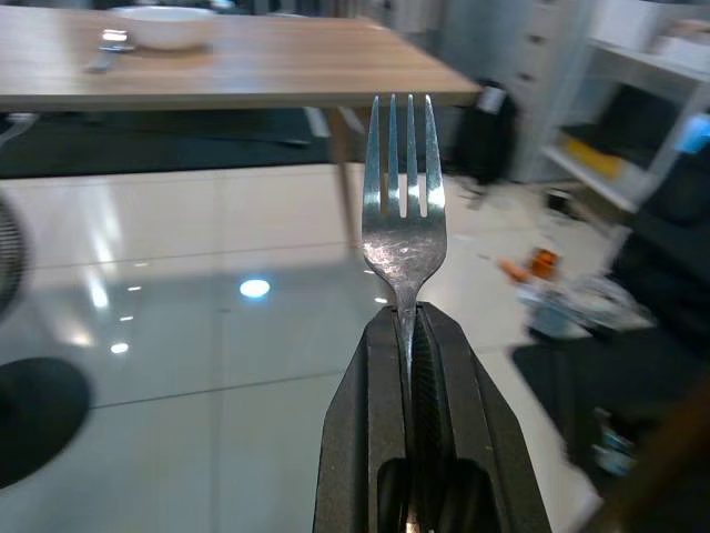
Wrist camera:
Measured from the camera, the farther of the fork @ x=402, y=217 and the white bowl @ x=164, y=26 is the white bowl.
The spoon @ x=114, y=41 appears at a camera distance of 68.8 centimeters.
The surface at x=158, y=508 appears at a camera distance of 79.8 centimeters.
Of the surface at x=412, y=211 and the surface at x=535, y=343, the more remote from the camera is the surface at x=535, y=343.
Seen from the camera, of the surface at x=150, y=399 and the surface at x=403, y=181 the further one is the surface at x=150, y=399.
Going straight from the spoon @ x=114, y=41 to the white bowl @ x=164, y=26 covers 8.2 centimeters.
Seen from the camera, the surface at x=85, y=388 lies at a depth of 97.3 centimeters.
